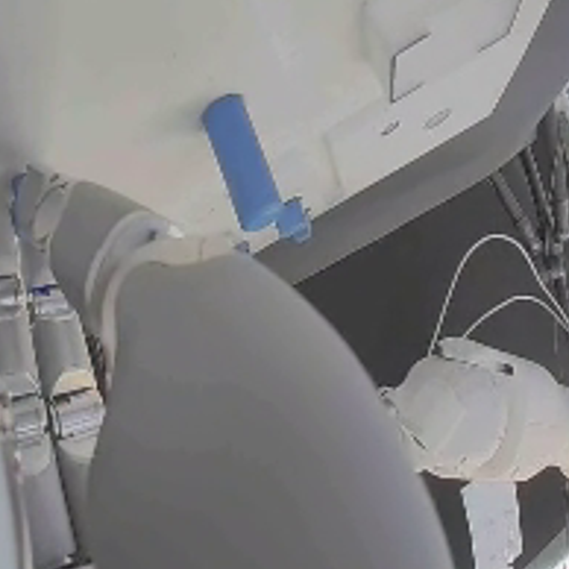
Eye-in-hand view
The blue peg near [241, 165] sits 13.3 centimetres from the camera.
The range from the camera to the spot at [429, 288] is 77.4 centimetres.
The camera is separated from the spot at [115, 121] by 13.3 centimetres.
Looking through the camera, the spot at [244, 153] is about 13.4 centimetres away.
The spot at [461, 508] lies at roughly 114.8 centimetres from the camera.
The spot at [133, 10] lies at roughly 9.7 centimetres from the camera.
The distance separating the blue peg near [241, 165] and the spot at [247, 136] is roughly 1.0 centimetres.
